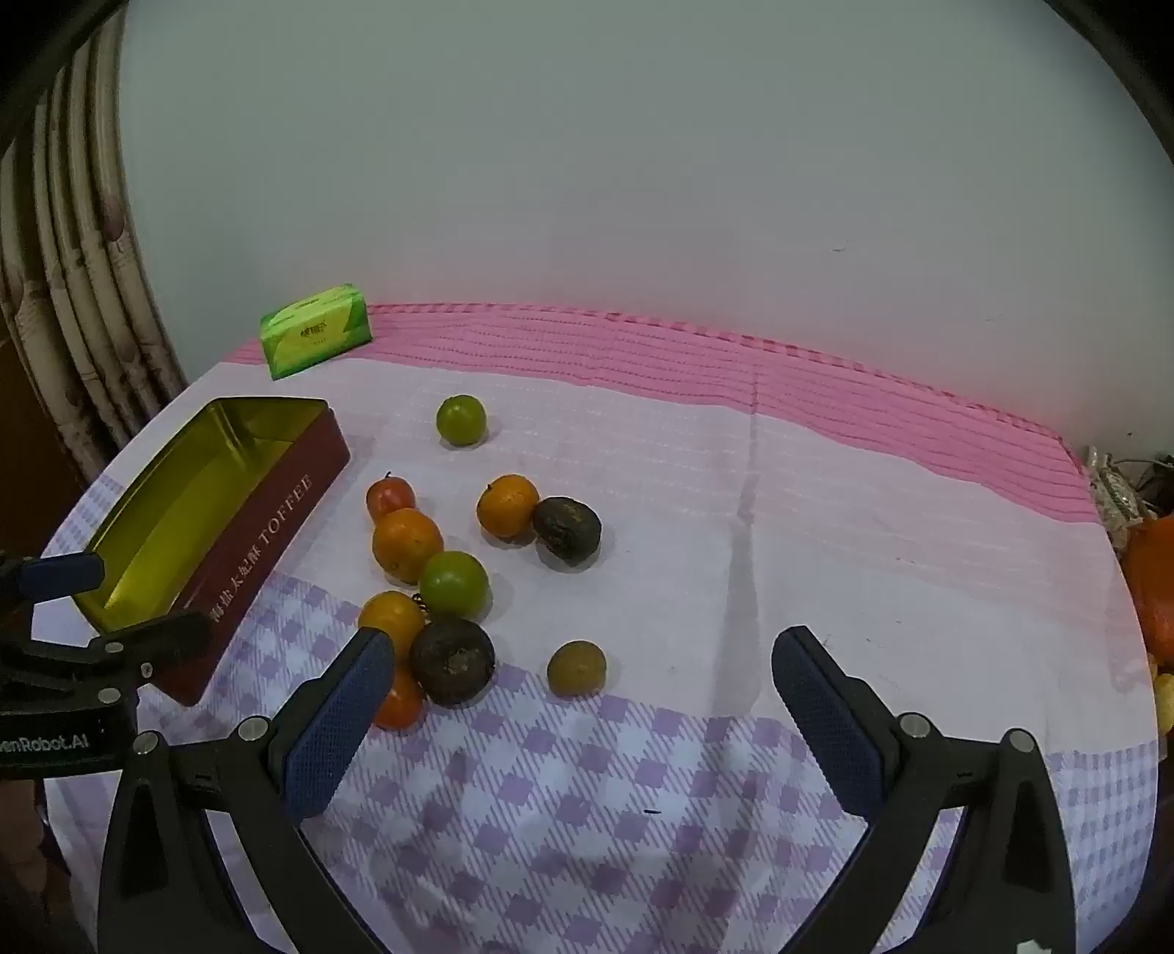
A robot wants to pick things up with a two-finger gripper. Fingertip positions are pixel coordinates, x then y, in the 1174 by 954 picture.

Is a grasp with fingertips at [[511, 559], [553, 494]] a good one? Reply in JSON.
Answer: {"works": true}

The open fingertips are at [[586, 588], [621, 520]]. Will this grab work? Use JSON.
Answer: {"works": false, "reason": "slips"}

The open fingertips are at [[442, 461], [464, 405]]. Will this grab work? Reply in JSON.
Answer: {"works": true}

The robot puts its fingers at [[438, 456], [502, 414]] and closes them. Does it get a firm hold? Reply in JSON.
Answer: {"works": true}

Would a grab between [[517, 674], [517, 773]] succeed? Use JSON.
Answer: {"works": false, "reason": "misses"}

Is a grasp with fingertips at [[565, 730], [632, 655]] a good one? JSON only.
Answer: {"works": false, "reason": "slips"}

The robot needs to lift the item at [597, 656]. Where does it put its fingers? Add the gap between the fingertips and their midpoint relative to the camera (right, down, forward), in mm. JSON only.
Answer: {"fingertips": [[525, 674], [628, 669]], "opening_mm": 47, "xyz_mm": [-3, 79, 196]}

